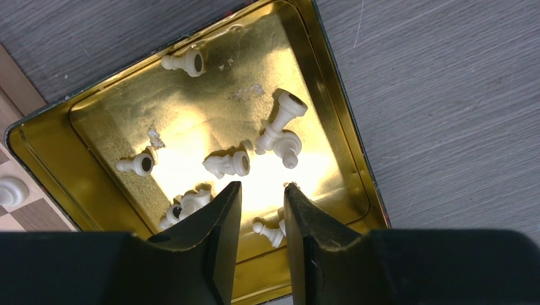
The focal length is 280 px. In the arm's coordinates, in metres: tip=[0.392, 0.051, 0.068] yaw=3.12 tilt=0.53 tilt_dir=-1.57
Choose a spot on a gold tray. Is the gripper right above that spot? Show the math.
Gold tray: pixel (350, 159)
Where the gripper would land: (262, 157)
Offset right in the picture ≈ 0.063 m
Offset up in the picture ≈ -0.002 m
Picture right, in the arm's axes = (cos(yaw), sin(yaw)) = (cos(3.12), sin(3.12)) = (-1.000, 0.022)
Picture up, in the arm's axes = (-sin(yaw), cos(yaw)) = (-0.022, -1.000)
Move = offset right × picture right + offset up × picture up = 0.063 × (-1.000, 0.022) + (-0.002) × (-0.022, -1.000) = (-0.063, 0.003) m
Goal = tip + move = (0.392, 0.051) + (-0.063, 0.003) = (0.329, 0.054) m
Distance to move = √((-0.063)² + 0.003²) = 0.063 m
Lined up (within 0.02 m)? 0.063 ≥ 0.02, so no
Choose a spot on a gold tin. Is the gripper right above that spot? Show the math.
Gold tin: pixel (44, 159)
Where the gripper would land: (262, 157)
Offset right in the picture ≈ -0.124 m
Offset up in the picture ≈ 0.012 m
Picture right, in the arm's axes = (cos(yaw), sin(yaw)) = (cos(3.12), sin(3.12)) = (-1.000, 0.022)
Picture up, in the arm's axes = (-sin(yaw), cos(yaw)) = (-0.022, -1.000)
Move = offset right × picture right + offset up × picture up = -0.124 × (-1.000, 0.022) + 0.012 × (-0.022, -1.000) = (0.124, -0.015) m
Goal = tip + move = (0.392, 0.051) + (0.124, -0.015) = (0.516, 0.036) m
Distance to move = √(0.124² + (-0.015)²) = 0.125 m
Lined up (within 0.02 m)? 0.125 ≥ 0.02, so no
